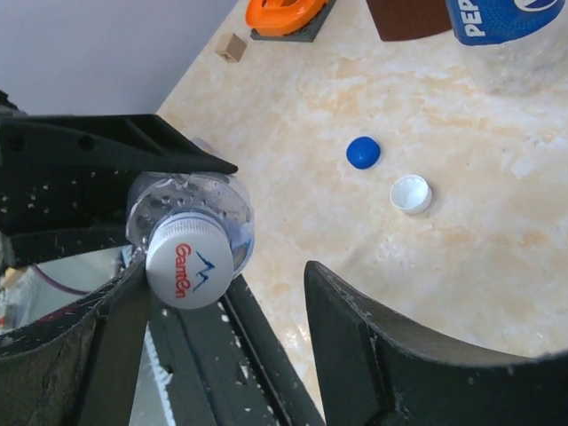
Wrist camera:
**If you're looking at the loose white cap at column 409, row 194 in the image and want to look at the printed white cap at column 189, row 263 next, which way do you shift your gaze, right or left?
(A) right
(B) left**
B

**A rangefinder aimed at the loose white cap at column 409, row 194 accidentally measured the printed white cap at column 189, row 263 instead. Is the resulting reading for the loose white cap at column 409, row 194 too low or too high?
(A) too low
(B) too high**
A

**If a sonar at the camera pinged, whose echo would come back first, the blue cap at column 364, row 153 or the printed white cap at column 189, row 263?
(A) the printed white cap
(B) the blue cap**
A

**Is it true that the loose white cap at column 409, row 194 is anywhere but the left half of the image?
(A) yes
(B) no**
A

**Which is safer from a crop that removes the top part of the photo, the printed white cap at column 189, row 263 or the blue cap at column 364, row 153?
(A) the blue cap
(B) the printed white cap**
B

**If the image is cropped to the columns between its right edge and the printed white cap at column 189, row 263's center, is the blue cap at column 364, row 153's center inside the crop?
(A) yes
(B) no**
A

